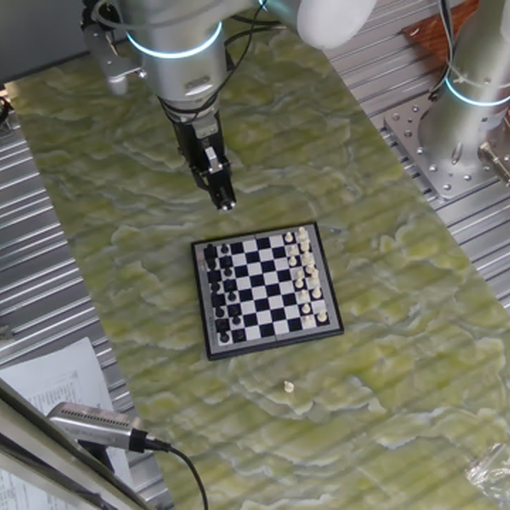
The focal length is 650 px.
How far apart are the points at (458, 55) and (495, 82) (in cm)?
7.2
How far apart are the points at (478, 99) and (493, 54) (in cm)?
10.0
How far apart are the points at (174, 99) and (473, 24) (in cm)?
49.3
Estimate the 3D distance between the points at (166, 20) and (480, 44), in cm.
53.2
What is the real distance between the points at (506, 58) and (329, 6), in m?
0.473
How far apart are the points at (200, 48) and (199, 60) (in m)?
0.015
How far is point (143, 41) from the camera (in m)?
0.667
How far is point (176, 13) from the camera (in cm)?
63.0
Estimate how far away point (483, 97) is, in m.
1.065
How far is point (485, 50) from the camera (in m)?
0.987
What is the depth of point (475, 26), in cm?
97.7
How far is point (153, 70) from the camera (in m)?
0.702
